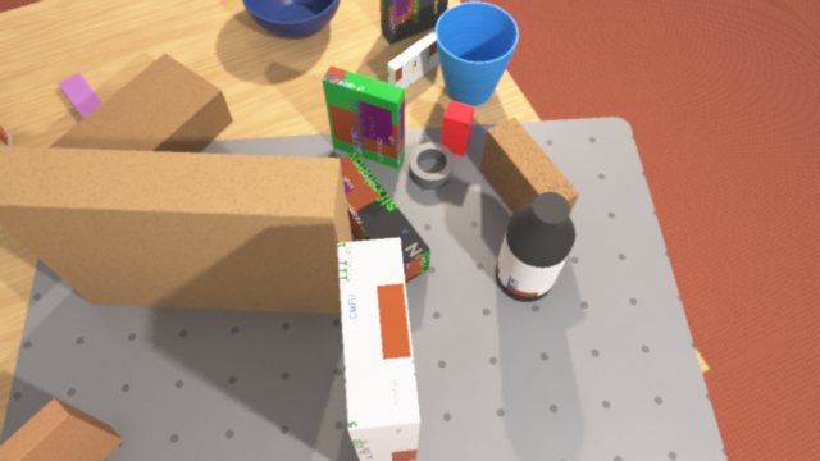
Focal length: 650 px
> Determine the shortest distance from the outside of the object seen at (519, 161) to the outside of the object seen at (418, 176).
3 cm
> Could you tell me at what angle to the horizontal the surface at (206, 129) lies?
90 degrees
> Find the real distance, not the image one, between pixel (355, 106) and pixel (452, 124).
10 cm
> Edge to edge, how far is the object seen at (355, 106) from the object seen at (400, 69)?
7 cm
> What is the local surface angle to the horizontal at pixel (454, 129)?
90 degrees
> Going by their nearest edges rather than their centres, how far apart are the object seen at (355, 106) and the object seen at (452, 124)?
4 cm
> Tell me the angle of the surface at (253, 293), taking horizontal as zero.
90 degrees
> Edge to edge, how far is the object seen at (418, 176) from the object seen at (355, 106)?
1 cm
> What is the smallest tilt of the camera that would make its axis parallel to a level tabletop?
62 degrees
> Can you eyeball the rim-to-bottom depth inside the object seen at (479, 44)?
8 cm
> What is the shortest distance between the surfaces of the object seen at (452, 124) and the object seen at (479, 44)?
3 cm
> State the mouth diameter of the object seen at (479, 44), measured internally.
8 cm
